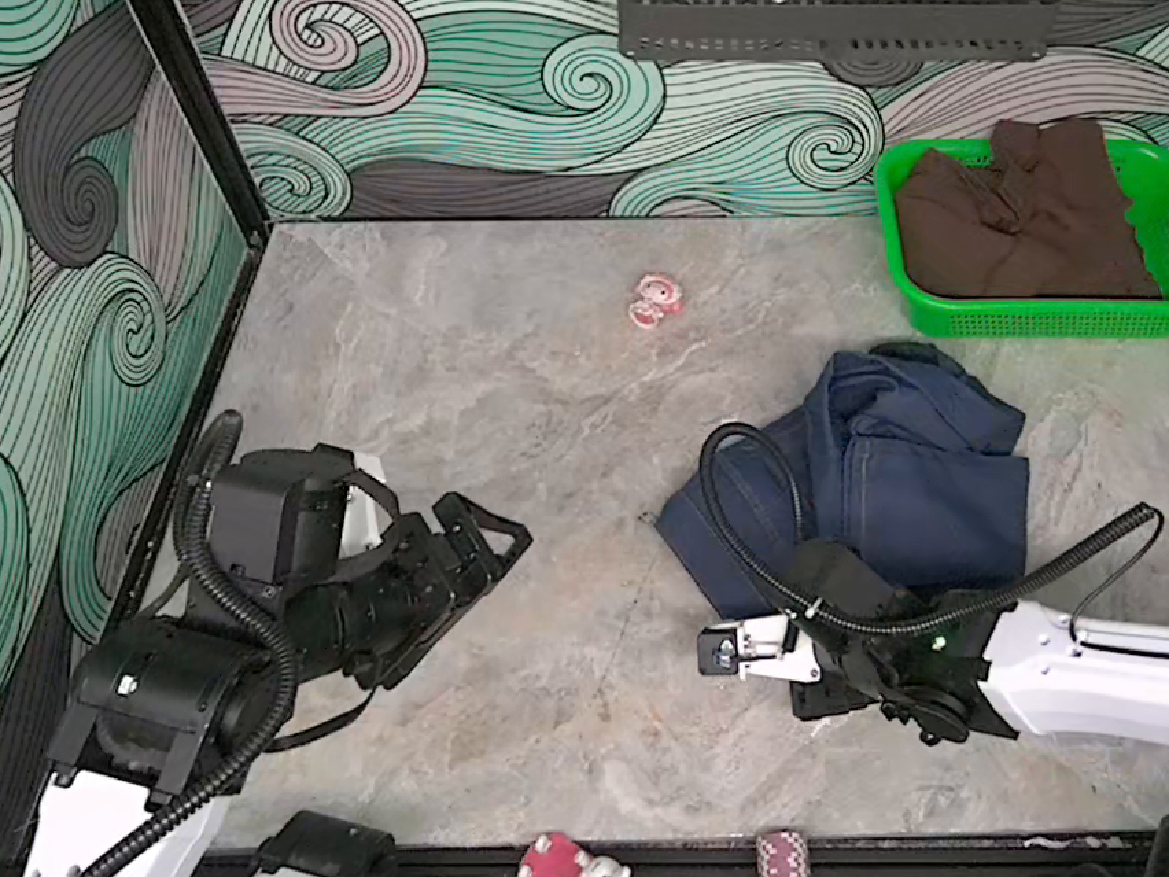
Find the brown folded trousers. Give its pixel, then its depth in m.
(1050, 213), 1.161 m
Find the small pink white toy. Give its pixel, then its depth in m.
(656, 297), 1.133 m
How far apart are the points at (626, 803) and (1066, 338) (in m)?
0.676
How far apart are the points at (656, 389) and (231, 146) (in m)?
0.587
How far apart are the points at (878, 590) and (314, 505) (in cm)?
36.3
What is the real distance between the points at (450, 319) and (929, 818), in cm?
70.2
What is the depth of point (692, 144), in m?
1.211
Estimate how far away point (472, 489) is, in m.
0.996
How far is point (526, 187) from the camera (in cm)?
125.1
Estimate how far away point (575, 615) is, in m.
0.919
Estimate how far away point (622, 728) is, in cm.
84.9
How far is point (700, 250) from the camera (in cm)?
122.8
